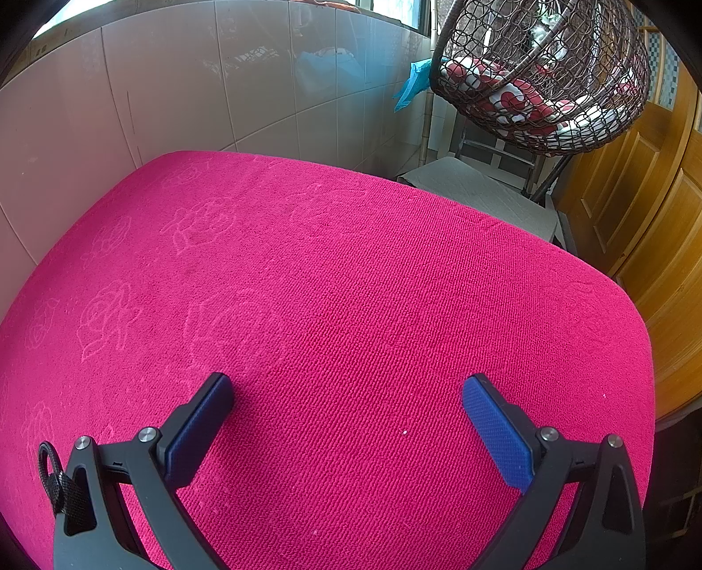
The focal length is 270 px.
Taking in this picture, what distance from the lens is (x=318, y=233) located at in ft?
0.55

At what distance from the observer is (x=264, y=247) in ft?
0.54

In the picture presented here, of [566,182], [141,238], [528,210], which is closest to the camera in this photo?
[141,238]

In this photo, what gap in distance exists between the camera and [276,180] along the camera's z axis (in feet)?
0.69

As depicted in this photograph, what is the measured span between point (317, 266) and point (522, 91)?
778 millimetres

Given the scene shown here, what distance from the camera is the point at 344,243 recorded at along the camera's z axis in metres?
0.16

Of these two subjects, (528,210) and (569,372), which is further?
(528,210)

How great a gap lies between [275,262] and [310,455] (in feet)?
0.35

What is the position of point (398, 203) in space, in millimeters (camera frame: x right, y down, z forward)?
(34, -59, 189)

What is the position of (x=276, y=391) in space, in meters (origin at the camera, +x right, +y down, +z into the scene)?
(-0.032, 0.045, 0.107)

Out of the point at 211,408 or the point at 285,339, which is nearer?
the point at 211,408

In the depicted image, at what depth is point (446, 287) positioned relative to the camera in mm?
143

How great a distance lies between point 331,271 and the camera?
149 mm

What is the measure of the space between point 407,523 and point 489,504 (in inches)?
1.39

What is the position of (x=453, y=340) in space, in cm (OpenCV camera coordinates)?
(4.9, 2.7, 12.3)

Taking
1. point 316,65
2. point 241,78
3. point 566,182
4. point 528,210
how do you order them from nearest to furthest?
point 241,78 → point 316,65 → point 528,210 → point 566,182

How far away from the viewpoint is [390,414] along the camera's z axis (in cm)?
10.2

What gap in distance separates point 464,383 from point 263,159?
25.3 centimetres

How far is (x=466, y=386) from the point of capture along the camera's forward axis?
0.10m

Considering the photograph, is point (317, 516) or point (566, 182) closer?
point (317, 516)

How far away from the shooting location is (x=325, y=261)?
15.4cm

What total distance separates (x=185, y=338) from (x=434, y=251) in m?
0.15

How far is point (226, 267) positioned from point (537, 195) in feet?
4.81
